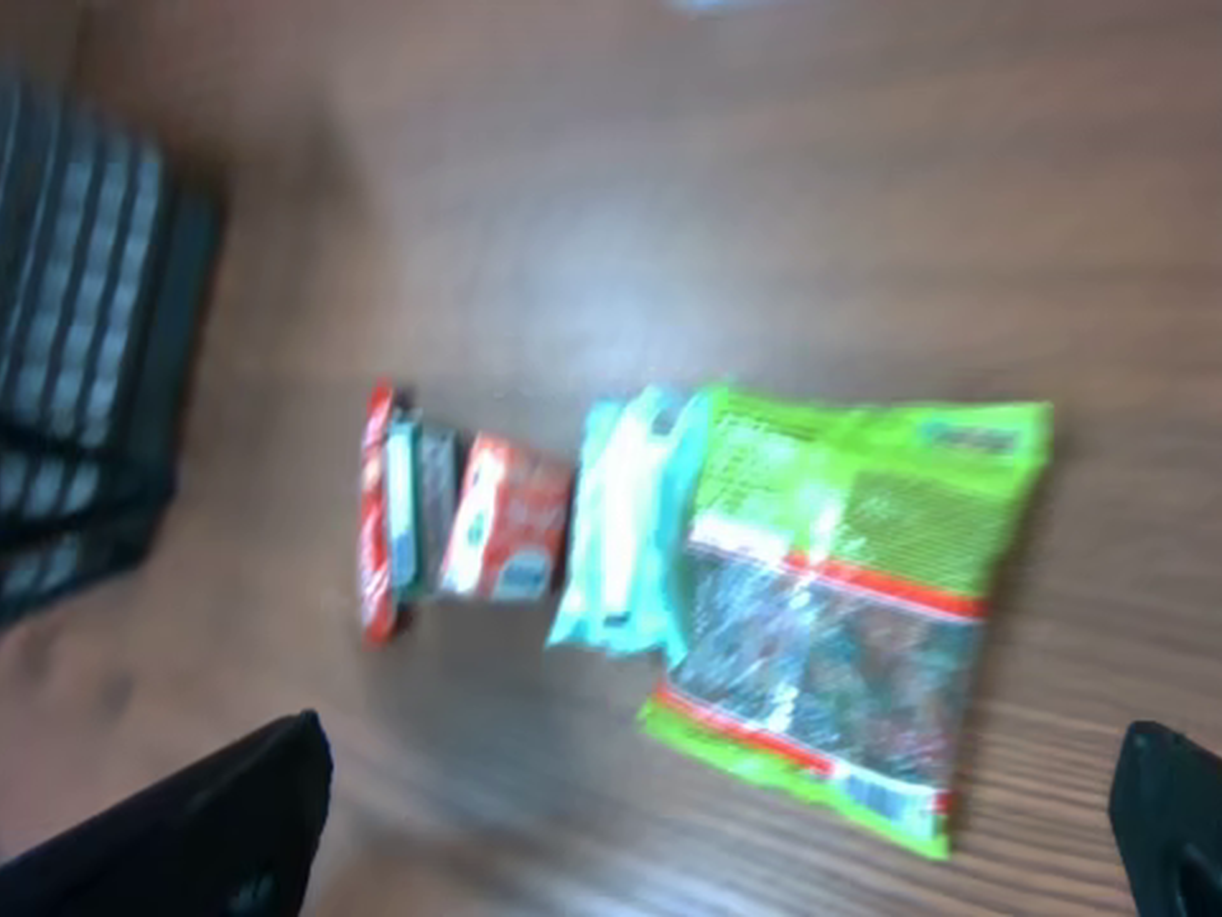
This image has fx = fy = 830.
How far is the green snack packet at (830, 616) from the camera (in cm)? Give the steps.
True size ~ 16.5 cm
Edge pixels: (787, 791), (883, 408)
Size in pixels = sqrt((883 - 787)**2 + (791 - 408)**2) = 395 px
Depth = focal length * true size / size in pixels = 830 * 16.5 / 395 = 34.7 cm
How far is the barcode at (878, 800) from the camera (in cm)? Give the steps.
True size ~ 3.5 cm
Edge pixels: (842, 791), (933, 814)
Size in pixels = sqrt((933 - 842)**2 + (814 - 791)**2) = 94 px
Depth = focal length * true size / size in pixels = 830 * 3.5 / 94 = 30.9 cm
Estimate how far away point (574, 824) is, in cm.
40.1
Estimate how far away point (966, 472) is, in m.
0.32
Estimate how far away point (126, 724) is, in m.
0.59
